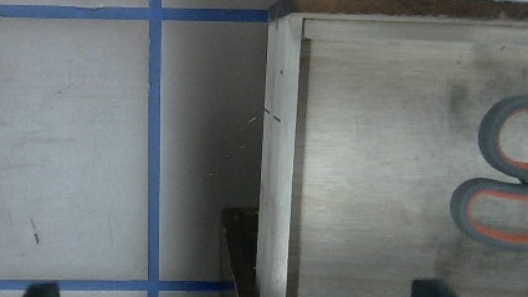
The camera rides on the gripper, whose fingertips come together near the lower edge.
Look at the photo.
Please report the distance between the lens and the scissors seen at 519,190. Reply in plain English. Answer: The scissors seen at 519,190 lie at roughly 37.2 cm from the camera.
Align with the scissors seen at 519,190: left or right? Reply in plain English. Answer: The side of the gripper that the scissors seen at 519,190 is on is the right.
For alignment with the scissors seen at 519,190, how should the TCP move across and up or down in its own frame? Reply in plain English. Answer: To center the scissors seen at 519,190 on the tool axis, the gripper moves 19.3 cm to the right and 3.5 cm down.
